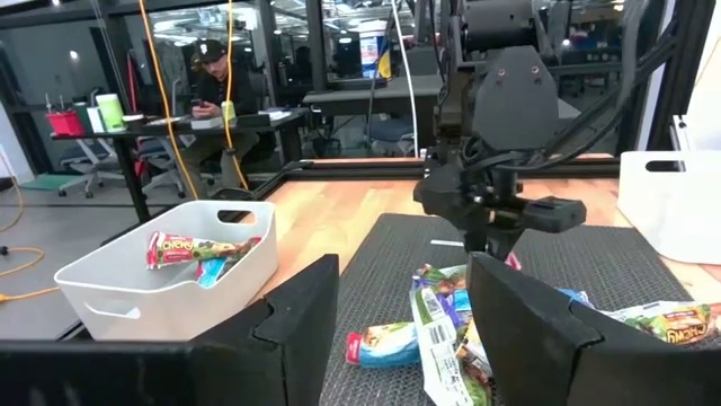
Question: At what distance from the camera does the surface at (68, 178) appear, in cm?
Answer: 366 centimeters

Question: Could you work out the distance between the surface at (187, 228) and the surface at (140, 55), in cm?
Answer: 361 centimeters

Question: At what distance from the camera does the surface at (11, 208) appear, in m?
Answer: 3.56 meters

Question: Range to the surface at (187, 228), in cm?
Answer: 48 centimeters

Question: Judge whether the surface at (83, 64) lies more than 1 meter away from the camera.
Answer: Yes

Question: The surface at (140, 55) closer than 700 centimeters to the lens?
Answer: Yes

